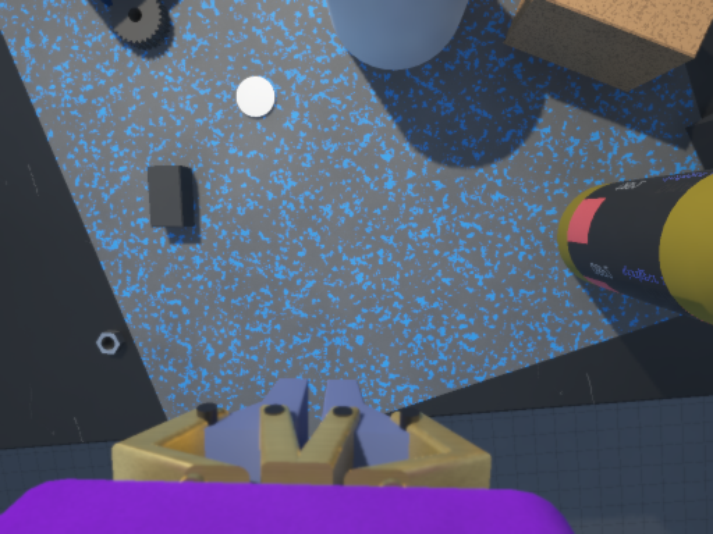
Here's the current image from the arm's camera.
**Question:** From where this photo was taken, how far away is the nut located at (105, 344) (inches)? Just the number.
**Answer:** 11

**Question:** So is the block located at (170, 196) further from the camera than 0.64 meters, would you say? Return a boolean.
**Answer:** false

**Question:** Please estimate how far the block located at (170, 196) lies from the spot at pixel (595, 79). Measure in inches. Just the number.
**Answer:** 10

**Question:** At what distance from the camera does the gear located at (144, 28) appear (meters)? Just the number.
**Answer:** 0.25

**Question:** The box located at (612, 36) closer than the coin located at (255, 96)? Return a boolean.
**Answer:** true

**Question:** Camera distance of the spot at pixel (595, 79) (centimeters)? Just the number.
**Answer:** 25

